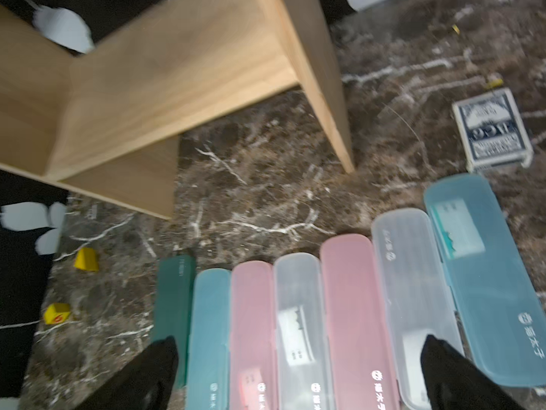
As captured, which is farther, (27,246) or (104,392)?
(27,246)

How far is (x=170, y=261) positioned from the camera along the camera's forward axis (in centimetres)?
49.7

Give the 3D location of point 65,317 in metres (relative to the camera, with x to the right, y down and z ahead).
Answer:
(-0.469, 0.237, 0.626)

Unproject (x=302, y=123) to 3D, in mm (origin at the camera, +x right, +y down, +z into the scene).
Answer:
(56, -139, 466)

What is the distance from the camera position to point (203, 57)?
291mm

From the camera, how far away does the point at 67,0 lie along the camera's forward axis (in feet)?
1.65

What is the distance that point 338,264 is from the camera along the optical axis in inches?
13.92

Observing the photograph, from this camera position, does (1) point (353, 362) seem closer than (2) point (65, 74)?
Yes

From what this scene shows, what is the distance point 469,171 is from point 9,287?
96.7 cm

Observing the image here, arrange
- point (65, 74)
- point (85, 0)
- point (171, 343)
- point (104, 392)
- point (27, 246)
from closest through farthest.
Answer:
point (104, 392), point (171, 343), point (65, 74), point (85, 0), point (27, 246)

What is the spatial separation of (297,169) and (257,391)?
32.0 cm

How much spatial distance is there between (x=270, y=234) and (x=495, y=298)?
1.012 feet

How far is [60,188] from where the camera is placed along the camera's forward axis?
778mm

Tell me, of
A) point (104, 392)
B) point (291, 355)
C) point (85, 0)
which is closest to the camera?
point (104, 392)

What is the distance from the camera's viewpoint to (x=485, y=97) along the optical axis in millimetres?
311

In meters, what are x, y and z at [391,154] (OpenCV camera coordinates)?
(0.181, -0.071, 0.372)

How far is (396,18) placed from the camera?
429 millimetres

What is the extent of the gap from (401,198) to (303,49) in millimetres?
240

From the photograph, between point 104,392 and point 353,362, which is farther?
point 353,362

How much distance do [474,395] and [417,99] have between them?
0.41 meters

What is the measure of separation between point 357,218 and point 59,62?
0.50 metres

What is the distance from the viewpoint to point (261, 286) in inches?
15.96

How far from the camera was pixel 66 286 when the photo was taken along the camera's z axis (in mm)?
663
